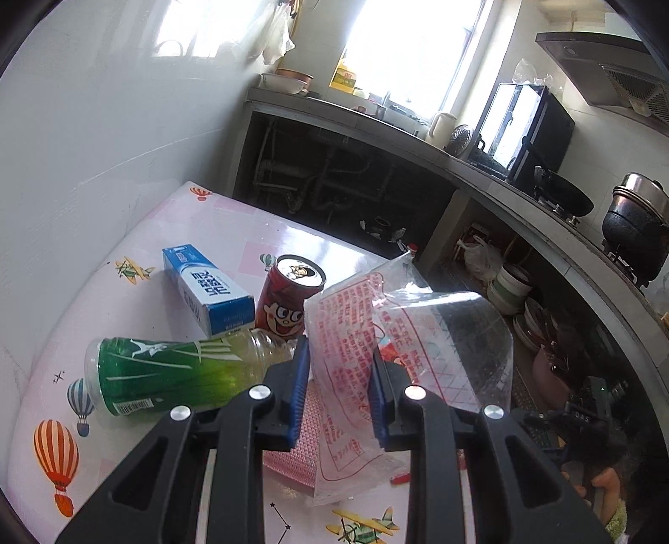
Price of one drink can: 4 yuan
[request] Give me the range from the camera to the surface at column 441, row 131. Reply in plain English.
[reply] Somewhere near 139.0cm.
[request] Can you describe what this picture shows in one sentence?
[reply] My gripper is holding a clear plastic bag with red printing above a patterned table in a kitchen, with a green-labelled bottle, a blue and white box and a dark red can nearby.
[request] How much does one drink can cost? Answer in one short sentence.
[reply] One drink can costs 4 yuan.
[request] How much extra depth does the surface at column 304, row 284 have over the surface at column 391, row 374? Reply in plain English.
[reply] Looks like 16.6cm.
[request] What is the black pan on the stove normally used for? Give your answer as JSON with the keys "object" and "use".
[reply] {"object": "black pan", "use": "cooking or frying food"}
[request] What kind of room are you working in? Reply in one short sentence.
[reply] I'm working in a kitchen.
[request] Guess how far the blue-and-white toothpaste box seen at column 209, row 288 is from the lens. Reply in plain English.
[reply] 21.0cm from the camera.
